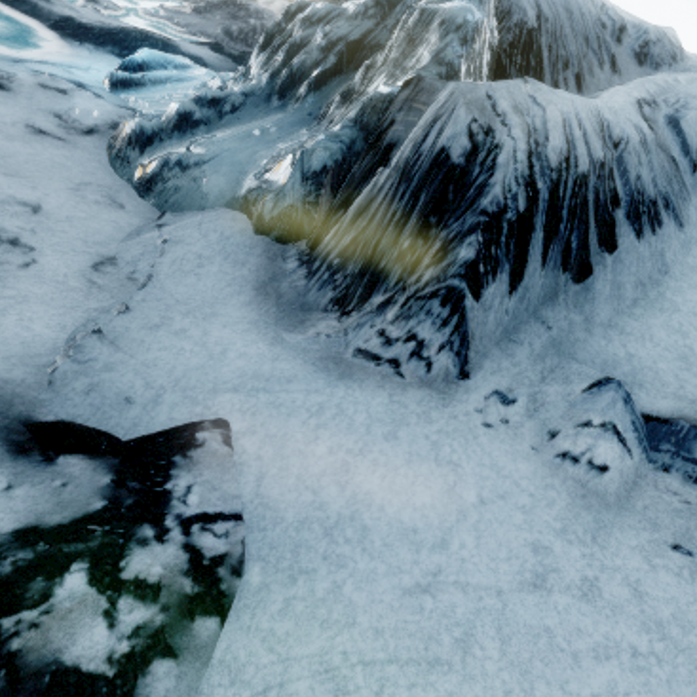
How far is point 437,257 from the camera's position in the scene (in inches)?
212

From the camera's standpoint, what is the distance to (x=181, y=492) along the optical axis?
4069 millimetres

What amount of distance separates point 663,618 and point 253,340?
3972 millimetres

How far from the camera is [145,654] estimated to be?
10.7 ft

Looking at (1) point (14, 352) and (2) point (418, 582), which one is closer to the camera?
(2) point (418, 582)

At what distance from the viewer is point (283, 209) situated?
24.8 feet

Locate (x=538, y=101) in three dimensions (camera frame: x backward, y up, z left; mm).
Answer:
(-5756, 2353, -1799)

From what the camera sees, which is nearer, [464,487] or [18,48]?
[464,487]

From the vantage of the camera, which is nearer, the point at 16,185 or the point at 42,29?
the point at 16,185

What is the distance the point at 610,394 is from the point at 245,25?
914 inches

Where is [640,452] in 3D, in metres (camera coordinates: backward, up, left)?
(-4.57, -0.77, -2.16)

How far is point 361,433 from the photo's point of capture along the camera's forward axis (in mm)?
4680

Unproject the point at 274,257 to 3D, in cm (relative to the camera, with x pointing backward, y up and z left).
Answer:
(-749, 114, 93)

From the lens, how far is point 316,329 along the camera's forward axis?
6077mm

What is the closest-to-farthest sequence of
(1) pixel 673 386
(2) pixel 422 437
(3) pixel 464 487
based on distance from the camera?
1. (3) pixel 464 487
2. (2) pixel 422 437
3. (1) pixel 673 386

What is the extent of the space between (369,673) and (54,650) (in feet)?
5.41

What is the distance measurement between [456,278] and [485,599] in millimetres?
2577

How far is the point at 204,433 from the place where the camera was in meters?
4.59

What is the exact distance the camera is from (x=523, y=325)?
5493mm

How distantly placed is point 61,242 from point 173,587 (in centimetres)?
504

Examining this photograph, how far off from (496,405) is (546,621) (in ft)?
5.67

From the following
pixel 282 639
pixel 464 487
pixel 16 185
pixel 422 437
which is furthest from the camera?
pixel 16 185

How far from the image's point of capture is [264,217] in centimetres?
771
